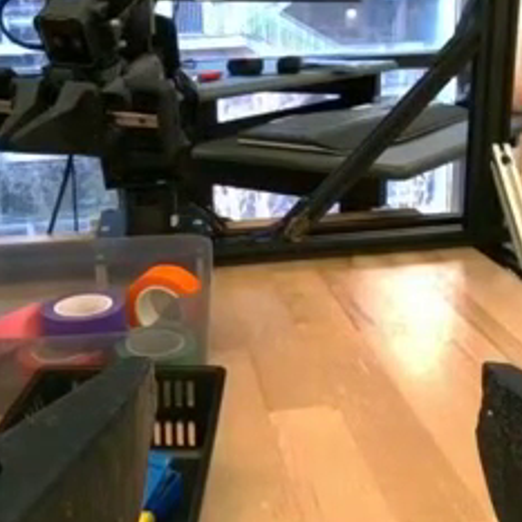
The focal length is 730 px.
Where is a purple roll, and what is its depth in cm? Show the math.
Position in the image: (86, 314)
Edge pixels: (41, 314), (124, 314)
Size in the image = 124 - 41 = 83 px
True size ≈ 5.8 cm
Distance = focal length * true size / size in the image = 730 * 5.8 / 83 = 51.0 cm
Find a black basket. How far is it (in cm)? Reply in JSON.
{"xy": [189, 384], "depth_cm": 42.8}
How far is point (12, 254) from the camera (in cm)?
59.3
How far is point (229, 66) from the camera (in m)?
1.25
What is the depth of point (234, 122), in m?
1.16
